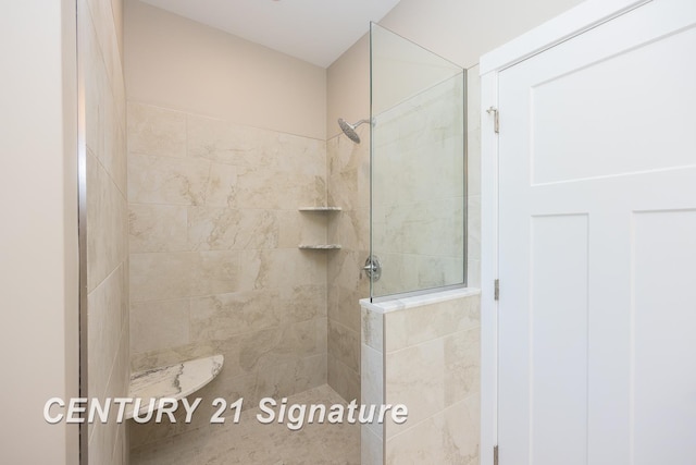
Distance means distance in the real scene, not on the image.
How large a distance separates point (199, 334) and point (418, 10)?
2380 millimetres

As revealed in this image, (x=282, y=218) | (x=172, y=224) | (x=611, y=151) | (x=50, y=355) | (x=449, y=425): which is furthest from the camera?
(x=282, y=218)

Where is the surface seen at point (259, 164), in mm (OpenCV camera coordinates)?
(-655, -498, 2037)

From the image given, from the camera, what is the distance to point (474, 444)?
4.06 feet

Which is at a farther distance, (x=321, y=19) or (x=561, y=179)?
(x=321, y=19)

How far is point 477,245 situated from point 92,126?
1423mm

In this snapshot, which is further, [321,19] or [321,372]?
[321,372]

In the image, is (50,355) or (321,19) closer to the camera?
(50,355)

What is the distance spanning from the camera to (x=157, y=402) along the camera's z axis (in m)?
1.36

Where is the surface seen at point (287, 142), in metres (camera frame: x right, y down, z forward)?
(-0.47, -0.71, 2.16)

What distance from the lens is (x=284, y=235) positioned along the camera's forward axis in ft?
7.05

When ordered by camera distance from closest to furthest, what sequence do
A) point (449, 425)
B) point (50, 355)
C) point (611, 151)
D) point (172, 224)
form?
point (50, 355) → point (611, 151) → point (449, 425) → point (172, 224)

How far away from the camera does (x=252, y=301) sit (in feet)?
6.61

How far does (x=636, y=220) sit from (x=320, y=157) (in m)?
1.95

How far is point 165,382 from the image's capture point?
1.54 metres

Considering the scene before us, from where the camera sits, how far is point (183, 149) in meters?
1.77

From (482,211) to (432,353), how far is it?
0.66m

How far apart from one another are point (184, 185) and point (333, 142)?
1.14m

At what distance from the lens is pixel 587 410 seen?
0.96m

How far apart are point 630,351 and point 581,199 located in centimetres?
50

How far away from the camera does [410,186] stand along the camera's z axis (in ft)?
4.39

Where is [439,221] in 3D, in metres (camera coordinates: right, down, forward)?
(0.46, -0.05, 1.37)

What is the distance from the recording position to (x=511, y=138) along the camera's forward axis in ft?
3.80
